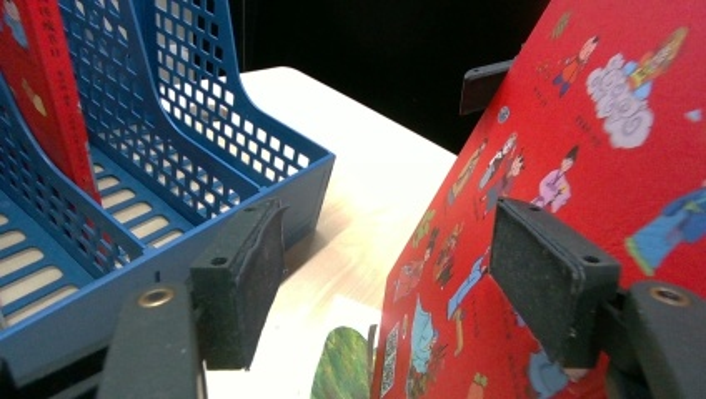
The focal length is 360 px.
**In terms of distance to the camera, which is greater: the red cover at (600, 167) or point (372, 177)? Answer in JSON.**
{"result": "point (372, 177)"}

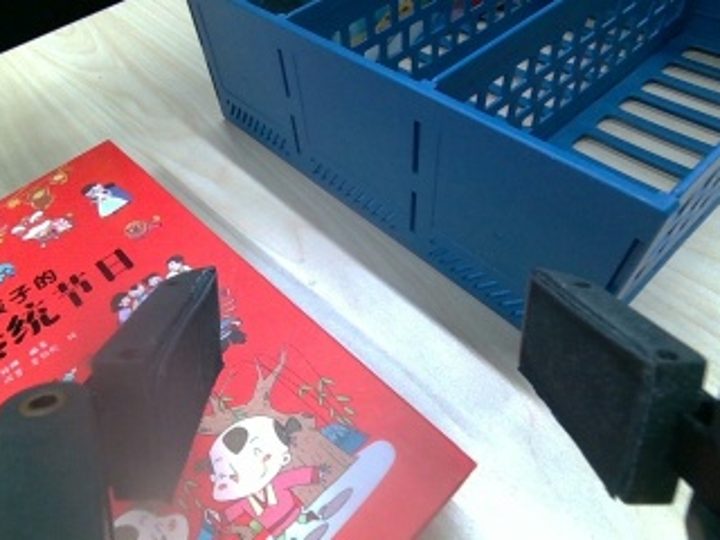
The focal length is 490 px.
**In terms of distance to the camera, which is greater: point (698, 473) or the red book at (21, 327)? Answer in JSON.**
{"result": "red book at (21, 327)"}

